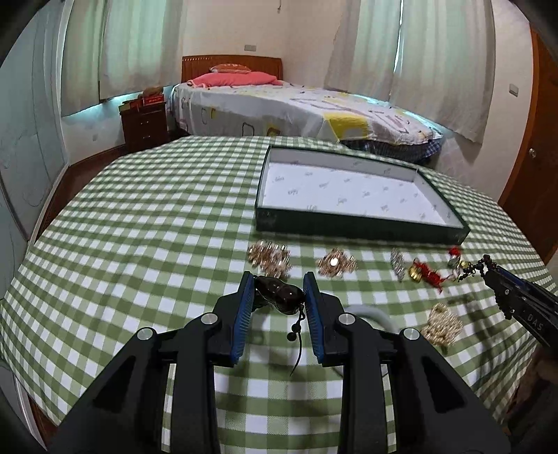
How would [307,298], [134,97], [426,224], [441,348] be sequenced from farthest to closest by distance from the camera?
[134,97] > [426,224] > [441,348] > [307,298]

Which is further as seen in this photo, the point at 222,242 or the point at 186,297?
the point at 222,242

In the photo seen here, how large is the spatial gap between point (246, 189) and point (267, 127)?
0.546 m

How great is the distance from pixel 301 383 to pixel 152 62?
2.536 meters

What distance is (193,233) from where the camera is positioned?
0.239 m

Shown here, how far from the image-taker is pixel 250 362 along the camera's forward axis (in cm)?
13.6

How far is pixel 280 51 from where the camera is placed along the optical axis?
7.335ft

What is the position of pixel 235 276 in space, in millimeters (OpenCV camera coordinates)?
(-42, 49, 199)

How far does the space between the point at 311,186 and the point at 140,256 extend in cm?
27.0

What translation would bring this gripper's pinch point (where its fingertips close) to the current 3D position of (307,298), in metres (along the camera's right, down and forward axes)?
(0.014, 0.000, -0.031)

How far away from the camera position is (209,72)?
74.16 inches

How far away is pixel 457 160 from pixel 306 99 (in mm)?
1395

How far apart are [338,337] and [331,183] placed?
1.049ft

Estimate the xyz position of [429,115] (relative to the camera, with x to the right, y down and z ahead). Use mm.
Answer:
(1188, -876, 1233)

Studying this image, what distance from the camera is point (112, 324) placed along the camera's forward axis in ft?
0.439

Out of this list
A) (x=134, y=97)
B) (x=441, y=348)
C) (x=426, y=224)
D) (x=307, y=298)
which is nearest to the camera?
(x=307, y=298)

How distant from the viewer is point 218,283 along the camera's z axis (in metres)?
0.191

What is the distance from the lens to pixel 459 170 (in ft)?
4.131

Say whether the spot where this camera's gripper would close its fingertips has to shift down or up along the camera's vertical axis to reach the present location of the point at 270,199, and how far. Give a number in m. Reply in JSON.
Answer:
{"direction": "up", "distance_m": 0.071}

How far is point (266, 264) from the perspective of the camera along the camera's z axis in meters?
0.206

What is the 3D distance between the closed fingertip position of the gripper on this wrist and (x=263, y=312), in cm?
5.9

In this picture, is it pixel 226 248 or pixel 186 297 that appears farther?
pixel 226 248

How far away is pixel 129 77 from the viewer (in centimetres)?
135.2

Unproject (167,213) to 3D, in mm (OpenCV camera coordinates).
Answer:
(-152, -17, 264)

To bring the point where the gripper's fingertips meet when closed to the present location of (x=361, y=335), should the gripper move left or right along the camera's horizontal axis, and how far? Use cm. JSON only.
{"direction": "right", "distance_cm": 2.9}

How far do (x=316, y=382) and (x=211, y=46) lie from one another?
2818 mm

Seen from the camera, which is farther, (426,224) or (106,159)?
(106,159)
